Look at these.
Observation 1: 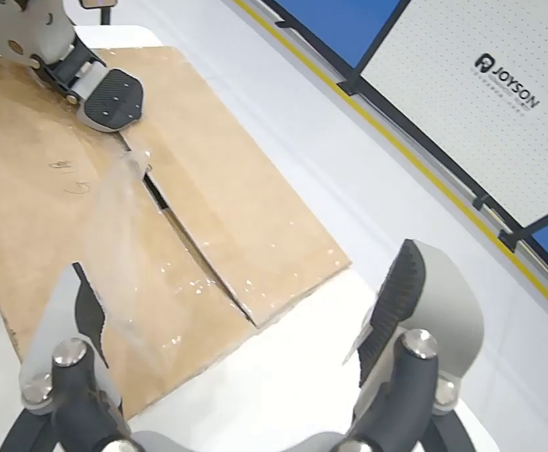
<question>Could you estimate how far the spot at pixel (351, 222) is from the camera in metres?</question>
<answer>1.55</answer>
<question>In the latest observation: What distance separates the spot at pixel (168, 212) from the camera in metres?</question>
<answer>0.23</answer>
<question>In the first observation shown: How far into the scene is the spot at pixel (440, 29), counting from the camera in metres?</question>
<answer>1.89</answer>
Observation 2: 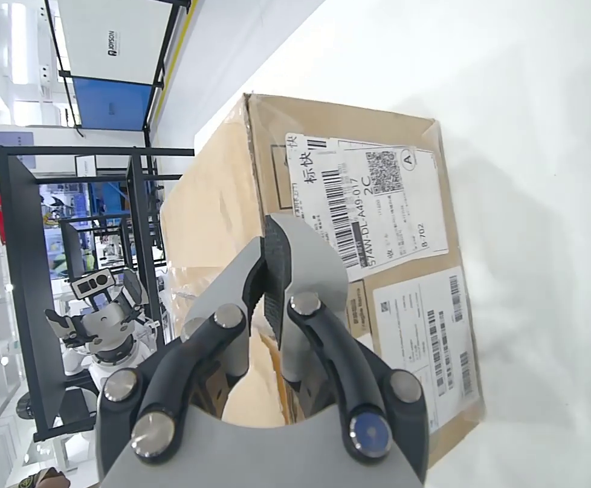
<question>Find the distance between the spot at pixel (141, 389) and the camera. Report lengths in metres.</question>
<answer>0.07</answer>
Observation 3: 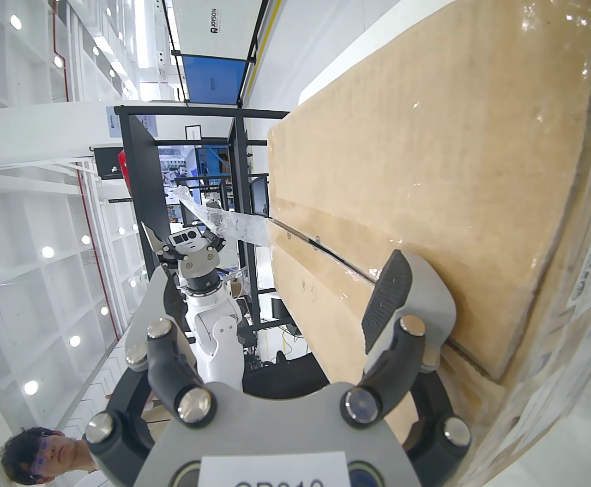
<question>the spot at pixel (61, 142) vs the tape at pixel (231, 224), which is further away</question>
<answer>spot at pixel (61, 142)</answer>
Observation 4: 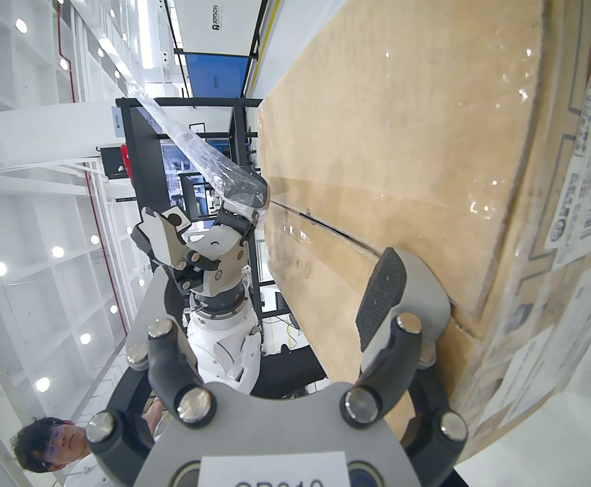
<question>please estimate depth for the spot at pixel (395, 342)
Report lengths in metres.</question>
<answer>0.07</answer>
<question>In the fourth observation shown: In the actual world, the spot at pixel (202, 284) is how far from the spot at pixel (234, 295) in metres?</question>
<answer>0.05</answer>
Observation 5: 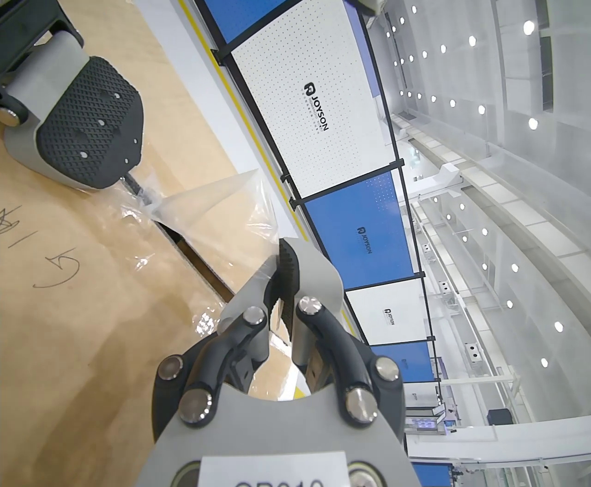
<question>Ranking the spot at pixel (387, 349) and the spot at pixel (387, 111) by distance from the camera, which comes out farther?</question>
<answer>spot at pixel (387, 349)</answer>
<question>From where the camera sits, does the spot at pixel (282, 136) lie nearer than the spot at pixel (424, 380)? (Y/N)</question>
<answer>Y.</answer>
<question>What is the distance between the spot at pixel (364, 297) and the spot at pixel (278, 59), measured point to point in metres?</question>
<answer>3.04</answer>
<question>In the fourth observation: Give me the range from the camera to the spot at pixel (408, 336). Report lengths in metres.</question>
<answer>0.07</answer>
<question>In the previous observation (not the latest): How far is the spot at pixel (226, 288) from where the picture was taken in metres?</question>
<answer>0.25</answer>
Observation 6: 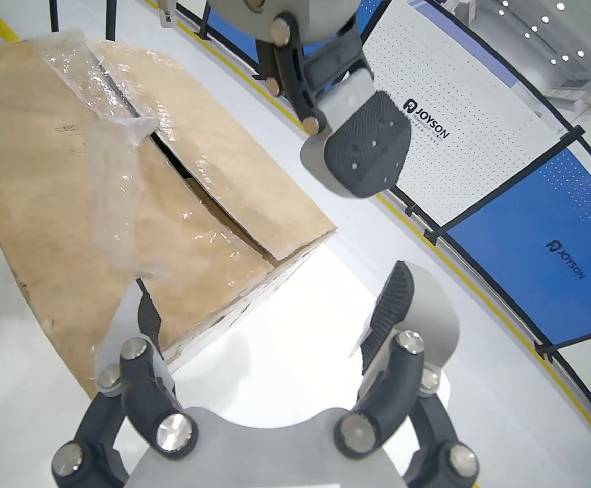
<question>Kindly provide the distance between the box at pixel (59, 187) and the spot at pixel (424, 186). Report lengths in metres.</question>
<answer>2.43</answer>
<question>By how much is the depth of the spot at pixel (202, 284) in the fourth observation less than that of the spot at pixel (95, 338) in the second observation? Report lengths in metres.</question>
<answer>0.22</answer>
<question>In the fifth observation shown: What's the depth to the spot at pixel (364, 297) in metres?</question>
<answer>3.27</answer>
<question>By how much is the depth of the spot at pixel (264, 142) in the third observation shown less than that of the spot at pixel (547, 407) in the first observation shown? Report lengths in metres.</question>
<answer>0.37</answer>
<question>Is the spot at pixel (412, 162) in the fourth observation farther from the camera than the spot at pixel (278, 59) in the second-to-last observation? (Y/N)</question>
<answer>N.</answer>
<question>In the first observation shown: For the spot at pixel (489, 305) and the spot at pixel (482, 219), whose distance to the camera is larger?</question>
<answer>spot at pixel (482, 219)</answer>
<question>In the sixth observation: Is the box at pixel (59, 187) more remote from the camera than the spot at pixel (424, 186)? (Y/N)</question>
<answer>N.</answer>
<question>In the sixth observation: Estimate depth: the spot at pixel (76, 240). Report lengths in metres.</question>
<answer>0.13</answer>
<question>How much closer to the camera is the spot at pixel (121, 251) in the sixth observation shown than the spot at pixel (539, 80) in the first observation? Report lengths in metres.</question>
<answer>1.58</answer>
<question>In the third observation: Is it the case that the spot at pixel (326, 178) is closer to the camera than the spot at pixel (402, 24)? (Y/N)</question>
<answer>Y.</answer>
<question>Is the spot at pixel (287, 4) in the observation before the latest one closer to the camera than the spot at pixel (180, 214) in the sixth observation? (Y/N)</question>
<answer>N.</answer>
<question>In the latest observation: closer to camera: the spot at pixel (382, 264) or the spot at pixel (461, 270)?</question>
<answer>spot at pixel (382, 264)</answer>
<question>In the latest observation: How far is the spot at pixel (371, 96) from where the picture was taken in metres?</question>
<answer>0.12</answer>
